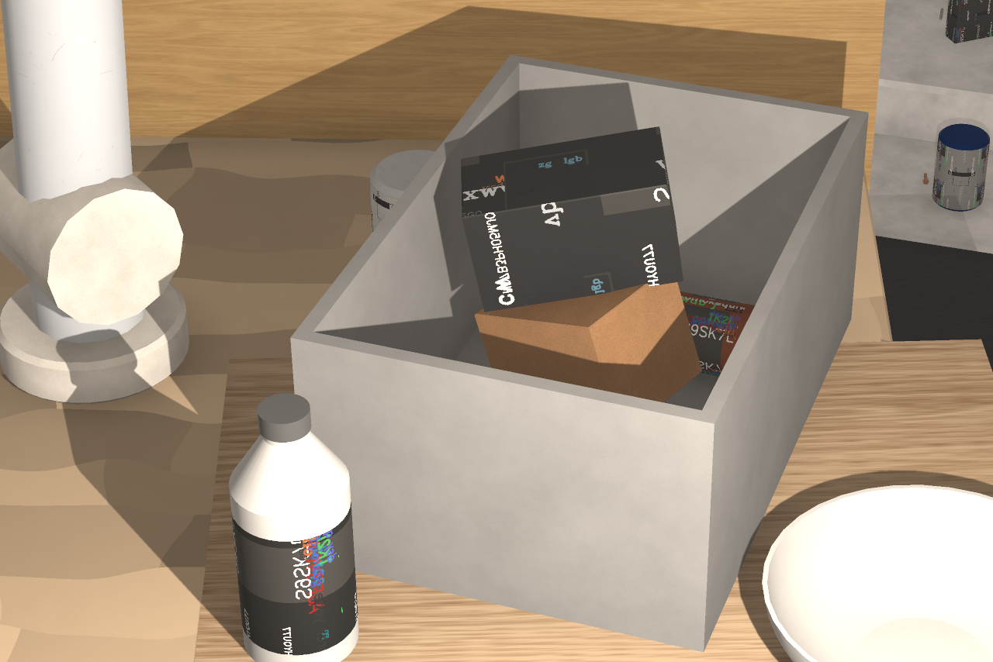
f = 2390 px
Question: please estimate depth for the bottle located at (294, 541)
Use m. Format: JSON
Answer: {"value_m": 1.4}

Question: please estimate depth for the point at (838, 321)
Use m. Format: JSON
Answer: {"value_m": 1.7}

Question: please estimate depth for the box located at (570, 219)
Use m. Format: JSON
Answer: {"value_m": 1.5}

